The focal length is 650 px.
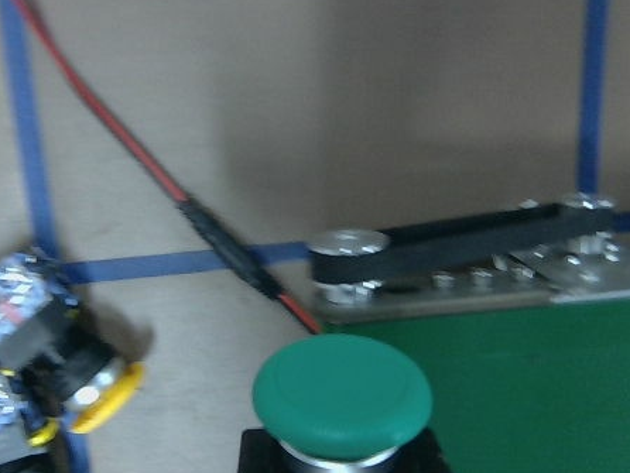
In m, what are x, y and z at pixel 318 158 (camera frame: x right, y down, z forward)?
(0.001, -0.034, 0.283)

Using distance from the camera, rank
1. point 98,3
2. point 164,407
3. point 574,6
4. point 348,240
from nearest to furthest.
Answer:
point 348,240 < point 98,3 < point 574,6 < point 164,407

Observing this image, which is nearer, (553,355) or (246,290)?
(553,355)

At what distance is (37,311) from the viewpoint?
0.837ft

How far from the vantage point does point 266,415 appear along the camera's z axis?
0.13 meters

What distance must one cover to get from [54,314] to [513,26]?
0.734 feet

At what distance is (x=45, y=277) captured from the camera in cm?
26.1

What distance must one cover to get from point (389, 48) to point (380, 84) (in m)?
0.01

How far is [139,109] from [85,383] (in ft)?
0.38

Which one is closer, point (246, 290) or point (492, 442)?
point (492, 442)

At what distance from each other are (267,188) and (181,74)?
0.06m

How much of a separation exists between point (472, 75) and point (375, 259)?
10.8 centimetres

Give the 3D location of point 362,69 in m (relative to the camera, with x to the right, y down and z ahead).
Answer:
(0.020, -0.070, 0.276)

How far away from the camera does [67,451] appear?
0.998ft

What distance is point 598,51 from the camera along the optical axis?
287mm

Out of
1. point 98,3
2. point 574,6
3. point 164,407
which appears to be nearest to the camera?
point 98,3

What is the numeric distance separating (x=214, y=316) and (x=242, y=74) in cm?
10.8

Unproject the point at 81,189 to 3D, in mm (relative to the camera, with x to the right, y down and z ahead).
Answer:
(-99, -20, 274)

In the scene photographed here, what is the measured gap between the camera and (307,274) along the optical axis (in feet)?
0.96

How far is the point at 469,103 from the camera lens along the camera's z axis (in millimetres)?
285

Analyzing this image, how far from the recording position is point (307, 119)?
0.28 meters

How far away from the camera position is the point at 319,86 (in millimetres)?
276

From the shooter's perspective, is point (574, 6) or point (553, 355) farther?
point (574, 6)
